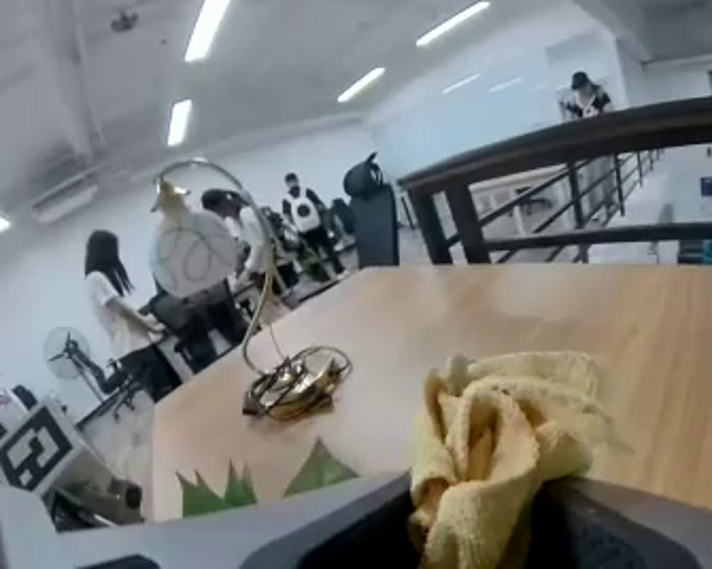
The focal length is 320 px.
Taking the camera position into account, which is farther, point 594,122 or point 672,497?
point 594,122

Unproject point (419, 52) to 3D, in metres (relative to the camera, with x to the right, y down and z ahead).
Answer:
(0.789, -3.967, 4.869)

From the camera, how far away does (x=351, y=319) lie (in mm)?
758

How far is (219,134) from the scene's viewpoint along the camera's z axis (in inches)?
208.59

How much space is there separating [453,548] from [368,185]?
149.7 centimetres

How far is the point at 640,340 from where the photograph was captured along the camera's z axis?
0.264 meters

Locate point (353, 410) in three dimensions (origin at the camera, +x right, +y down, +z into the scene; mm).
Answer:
(-9, 169, 428)

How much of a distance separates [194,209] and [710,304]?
0.729m

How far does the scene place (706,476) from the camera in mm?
111

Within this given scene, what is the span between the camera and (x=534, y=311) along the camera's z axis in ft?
1.432

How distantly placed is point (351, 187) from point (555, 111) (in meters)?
4.044

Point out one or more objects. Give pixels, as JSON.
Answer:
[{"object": "bunched cloth", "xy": [492, 444]}]

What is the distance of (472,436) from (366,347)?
0.515 metres

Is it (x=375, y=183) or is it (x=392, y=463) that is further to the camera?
(x=375, y=183)

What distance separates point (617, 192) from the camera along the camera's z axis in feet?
7.018

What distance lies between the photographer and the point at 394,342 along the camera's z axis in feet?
1.820

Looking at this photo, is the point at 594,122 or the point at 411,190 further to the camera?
the point at 411,190

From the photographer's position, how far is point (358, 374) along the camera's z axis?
20.15 inches
